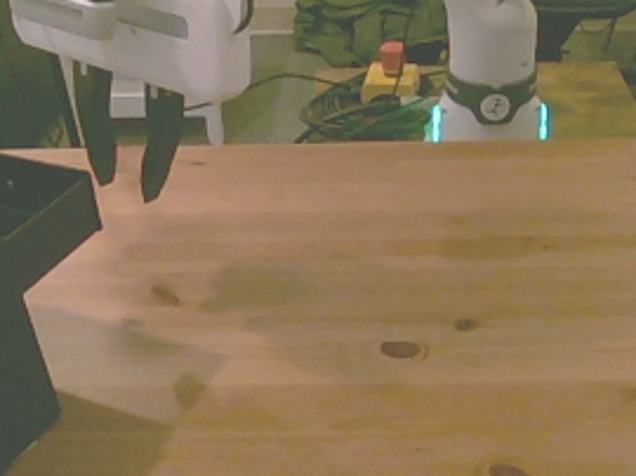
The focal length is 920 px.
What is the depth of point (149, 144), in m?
0.664
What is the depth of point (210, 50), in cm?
59.8
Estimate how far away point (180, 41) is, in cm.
60.9
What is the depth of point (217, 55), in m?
0.597
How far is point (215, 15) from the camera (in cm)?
58.8
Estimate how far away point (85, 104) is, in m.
0.684
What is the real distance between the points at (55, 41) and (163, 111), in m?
0.101
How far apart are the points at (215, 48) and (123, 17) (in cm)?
7.9
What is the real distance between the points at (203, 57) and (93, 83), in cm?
11.9
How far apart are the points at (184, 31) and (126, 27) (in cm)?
5.0
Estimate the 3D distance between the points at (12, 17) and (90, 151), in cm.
11.2
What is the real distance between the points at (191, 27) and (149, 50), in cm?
4.3
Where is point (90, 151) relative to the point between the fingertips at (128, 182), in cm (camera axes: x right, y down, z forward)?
-2.7, -2.3, -0.7
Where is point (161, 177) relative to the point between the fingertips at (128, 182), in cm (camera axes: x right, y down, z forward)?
3.0, -0.3, -2.4
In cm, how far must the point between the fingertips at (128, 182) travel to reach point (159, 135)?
6.7
